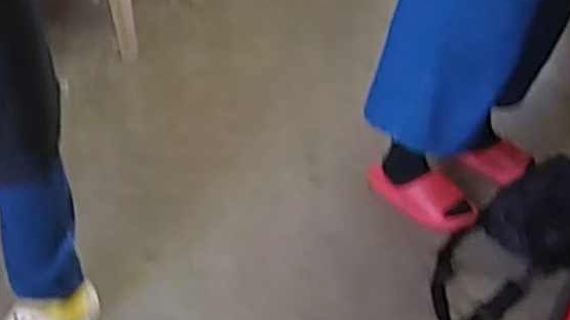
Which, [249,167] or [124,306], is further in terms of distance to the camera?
[249,167]

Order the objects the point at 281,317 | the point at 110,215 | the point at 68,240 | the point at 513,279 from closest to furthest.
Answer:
the point at 68,240 < the point at 281,317 < the point at 513,279 < the point at 110,215

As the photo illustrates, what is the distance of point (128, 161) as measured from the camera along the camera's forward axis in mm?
1794

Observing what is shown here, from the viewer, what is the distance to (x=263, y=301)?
4.479ft

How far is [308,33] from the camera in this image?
2.351 meters

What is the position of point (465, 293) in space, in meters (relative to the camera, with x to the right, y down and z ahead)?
(0.377, 0.282, 1.478)

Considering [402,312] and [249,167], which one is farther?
[249,167]

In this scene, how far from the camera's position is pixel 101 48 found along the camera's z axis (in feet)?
7.104

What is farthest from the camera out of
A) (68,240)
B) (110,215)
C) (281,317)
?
(110,215)

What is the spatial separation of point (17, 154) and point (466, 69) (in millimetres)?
856

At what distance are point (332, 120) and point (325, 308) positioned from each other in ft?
2.257

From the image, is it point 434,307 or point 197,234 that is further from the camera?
point 197,234

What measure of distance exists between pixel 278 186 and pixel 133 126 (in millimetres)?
476

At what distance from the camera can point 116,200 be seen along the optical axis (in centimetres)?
168.1

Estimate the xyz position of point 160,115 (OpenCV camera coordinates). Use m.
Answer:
(-0.348, -0.123, 1.932)

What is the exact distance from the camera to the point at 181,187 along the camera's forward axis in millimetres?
1686

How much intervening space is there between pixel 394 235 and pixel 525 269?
274mm

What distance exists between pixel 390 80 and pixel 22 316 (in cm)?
85.1

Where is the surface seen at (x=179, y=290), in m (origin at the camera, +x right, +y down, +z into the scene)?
(-0.215, 0.266, 1.397)

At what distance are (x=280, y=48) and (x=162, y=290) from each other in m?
1.090

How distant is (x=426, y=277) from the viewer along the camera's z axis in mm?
1443

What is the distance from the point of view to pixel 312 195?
1675 mm

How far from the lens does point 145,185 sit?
1717mm
